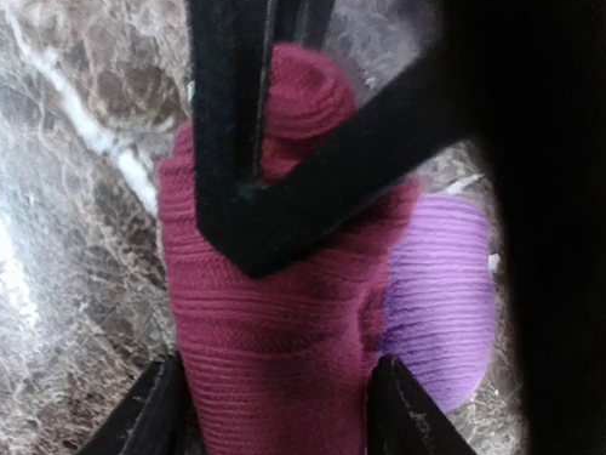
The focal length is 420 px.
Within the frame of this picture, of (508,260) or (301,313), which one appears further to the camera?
(508,260)

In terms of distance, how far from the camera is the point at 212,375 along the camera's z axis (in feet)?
0.24

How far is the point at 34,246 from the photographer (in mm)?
82

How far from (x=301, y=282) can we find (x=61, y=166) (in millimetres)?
63

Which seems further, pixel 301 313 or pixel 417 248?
pixel 417 248

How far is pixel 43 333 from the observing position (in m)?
0.08

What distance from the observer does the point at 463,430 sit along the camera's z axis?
0.14m

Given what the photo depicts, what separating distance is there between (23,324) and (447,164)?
13.2cm

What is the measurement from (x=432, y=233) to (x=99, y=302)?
3.39 inches

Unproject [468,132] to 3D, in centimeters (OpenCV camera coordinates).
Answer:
(1.9, -1.0, 4.3)

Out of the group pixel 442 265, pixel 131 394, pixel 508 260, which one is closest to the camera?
pixel 131 394

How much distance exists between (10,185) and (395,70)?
0.375 feet

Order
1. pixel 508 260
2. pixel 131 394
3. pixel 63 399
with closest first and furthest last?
1. pixel 131 394
2. pixel 63 399
3. pixel 508 260

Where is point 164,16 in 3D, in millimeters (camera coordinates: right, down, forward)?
(-35, -55, 94)

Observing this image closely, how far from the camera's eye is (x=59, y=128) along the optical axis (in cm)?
8.5

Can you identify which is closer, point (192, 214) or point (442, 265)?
point (192, 214)

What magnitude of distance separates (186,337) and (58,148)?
0.05 metres

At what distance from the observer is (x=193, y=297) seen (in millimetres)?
75

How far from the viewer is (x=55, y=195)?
0.08 metres

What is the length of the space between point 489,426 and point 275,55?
0.16 metres

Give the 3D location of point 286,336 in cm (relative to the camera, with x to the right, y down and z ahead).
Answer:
(-0.3, 1.9, 7.1)

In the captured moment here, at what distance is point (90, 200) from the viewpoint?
0.289 feet

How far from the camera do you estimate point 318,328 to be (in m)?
0.07
